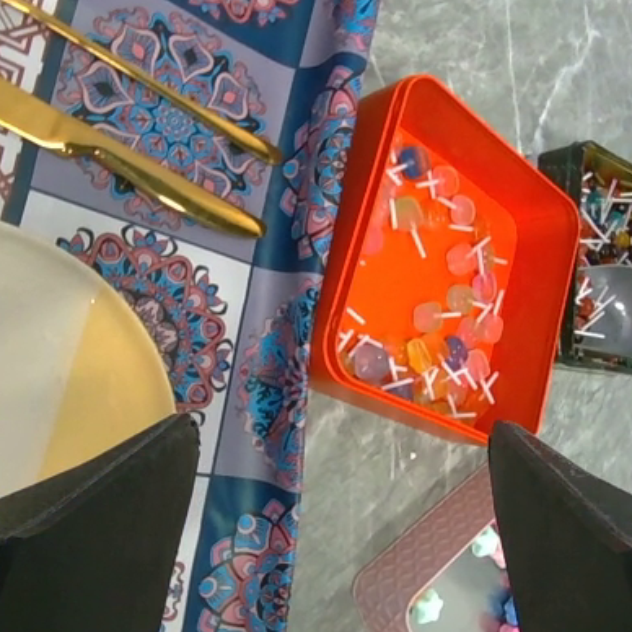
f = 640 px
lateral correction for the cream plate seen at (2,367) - left
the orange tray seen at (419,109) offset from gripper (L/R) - right: 3.4 centimeters
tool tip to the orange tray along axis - 28.4 centimeters
